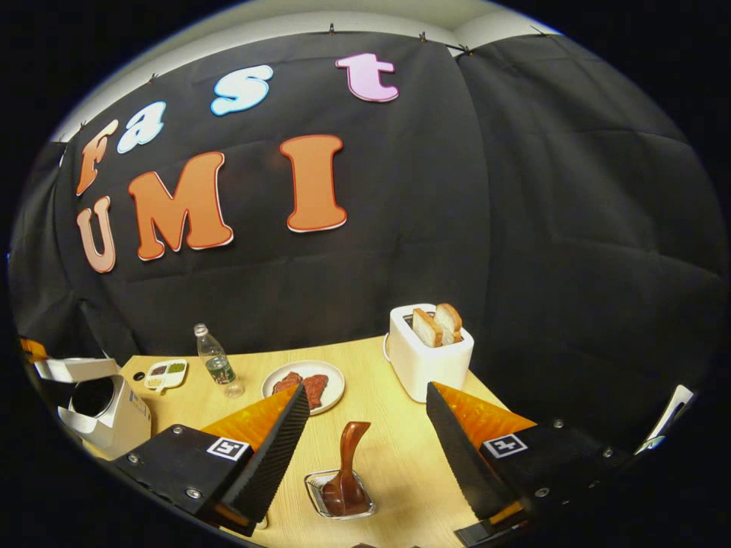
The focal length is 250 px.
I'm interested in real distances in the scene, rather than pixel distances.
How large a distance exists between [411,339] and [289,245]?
1.455 ft

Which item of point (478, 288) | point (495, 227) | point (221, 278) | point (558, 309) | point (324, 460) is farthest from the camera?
point (478, 288)

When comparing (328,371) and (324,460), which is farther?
(328,371)

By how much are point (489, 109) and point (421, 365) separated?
35.63 inches

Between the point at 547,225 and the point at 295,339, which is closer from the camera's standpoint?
the point at 547,225

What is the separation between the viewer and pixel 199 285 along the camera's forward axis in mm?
627

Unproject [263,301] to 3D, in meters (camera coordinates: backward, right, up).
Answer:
(-0.692, -0.308, -0.092)

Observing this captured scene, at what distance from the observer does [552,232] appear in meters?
0.519

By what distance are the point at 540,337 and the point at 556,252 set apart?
0.980ft

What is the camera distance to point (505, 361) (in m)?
0.727

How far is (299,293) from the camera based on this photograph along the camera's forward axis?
0.713 metres

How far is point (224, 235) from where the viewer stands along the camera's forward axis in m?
0.606

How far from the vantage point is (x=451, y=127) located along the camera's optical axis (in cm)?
64.5

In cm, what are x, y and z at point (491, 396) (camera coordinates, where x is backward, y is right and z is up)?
(-41.6, 27.5, -30.2)

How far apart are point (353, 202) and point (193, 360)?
792 mm

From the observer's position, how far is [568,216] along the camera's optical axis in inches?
18.01

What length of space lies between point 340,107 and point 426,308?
0.688 metres

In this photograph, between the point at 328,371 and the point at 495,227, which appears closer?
the point at 328,371

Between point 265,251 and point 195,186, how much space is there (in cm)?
31.9

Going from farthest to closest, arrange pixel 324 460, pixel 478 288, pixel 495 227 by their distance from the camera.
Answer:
pixel 478 288
pixel 495 227
pixel 324 460

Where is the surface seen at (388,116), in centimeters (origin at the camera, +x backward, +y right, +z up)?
(-60.1, 7.2, 54.8)

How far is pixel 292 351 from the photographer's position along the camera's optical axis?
700mm

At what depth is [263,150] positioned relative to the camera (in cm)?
55.8
